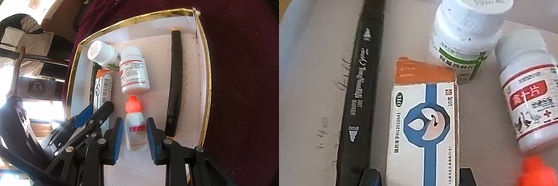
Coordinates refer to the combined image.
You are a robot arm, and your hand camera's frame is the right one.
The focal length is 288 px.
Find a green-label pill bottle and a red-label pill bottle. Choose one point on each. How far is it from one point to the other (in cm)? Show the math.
Green-label pill bottle: pixel (470, 18), depth ≈ 11.2 cm
Red-label pill bottle: pixel (538, 93), depth ≈ 12.3 cm
Offset in the image plane ≈ 4.6 cm
Depth offset = 12.3 - 11.2 = 1.1 cm
Total distance = sqrt(offset in the image plane^2 + depth offset^2) = sqrt(4.6^2 + 1.1^2) = 4.7 cm
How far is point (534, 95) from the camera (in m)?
0.123
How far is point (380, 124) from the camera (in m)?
0.137
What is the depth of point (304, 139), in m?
0.131
